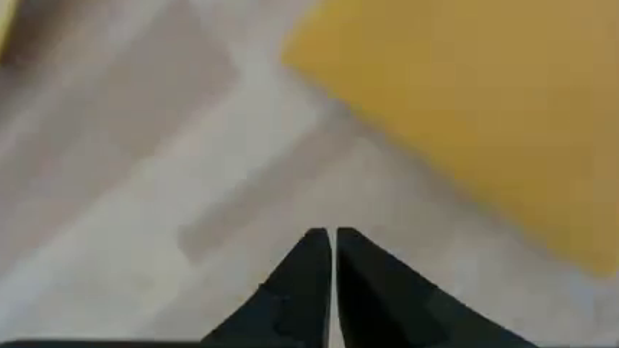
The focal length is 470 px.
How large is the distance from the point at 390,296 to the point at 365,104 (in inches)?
4.38

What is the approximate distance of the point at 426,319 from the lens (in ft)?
0.210

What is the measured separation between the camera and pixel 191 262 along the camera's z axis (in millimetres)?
184

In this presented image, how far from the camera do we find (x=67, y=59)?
0.195m

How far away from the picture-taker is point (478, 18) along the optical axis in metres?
0.165

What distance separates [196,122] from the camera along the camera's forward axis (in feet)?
0.603

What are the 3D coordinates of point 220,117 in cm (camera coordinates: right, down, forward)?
(-3.6, -2.2, 18.2)

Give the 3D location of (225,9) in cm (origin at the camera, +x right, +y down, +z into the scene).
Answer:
(-3.3, -6.5, 18.2)

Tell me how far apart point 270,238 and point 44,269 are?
0.104 meters

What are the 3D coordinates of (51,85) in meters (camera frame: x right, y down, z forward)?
(-0.114, -0.039, 0.196)

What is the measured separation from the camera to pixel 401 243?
0.171 meters

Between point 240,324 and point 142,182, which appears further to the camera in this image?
point 142,182

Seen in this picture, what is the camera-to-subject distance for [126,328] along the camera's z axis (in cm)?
18.9

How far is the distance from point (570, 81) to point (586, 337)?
84 mm

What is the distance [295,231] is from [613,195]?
10.7 cm

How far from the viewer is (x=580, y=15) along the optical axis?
159mm

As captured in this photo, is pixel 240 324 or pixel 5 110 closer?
pixel 240 324

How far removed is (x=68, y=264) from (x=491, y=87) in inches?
7.14

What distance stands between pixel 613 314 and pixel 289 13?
0.498 ft

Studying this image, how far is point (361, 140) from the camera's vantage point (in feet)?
0.567
